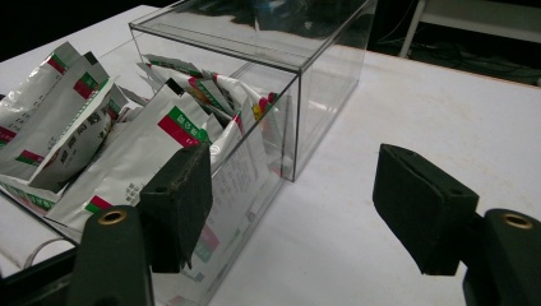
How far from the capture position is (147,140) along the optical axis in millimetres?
140

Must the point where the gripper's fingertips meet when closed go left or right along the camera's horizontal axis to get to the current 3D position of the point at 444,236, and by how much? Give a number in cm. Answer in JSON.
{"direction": "right", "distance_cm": 3.5}

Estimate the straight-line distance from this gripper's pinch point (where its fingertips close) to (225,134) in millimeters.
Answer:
41

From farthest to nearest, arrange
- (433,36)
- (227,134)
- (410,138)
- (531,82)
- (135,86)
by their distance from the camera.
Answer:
(433,36), (531,82), (410,138), (135,86), (227,134)

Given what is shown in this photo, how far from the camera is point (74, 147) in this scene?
15.9cm

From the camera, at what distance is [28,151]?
0.525 feet

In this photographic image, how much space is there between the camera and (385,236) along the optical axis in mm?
211

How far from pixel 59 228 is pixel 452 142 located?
32.1 cm

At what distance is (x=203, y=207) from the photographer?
89 millimetres

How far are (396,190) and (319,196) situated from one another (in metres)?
0.15

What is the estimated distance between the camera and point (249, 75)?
7.85 inches

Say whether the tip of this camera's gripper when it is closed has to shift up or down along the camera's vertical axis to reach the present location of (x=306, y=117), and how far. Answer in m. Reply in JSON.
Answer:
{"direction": "up", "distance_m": 0.033}

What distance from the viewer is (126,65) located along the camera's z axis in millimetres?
221

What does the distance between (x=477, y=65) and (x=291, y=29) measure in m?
1.86

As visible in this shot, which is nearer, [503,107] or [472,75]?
[503,107]

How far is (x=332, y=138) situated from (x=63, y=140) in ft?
0.73

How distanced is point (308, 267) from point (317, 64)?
0.14 metres

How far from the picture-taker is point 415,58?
1756 mm

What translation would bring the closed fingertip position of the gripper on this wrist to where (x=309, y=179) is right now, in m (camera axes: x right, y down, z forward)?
(0.026, 0.017, 0.137)

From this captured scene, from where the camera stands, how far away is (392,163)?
8.8 cm

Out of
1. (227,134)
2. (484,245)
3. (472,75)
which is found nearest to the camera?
(484,245)

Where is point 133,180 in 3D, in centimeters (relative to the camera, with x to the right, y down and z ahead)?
(-6.8, 1.4, 13.8)

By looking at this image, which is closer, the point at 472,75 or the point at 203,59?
the point at 203,59

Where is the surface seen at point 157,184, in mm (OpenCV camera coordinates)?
(-29, 8, 71)

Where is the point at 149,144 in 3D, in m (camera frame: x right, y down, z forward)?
(-0.061, -0.004, 0.141)

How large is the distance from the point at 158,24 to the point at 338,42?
0.15 meters

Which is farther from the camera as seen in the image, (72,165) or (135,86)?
(135,86)
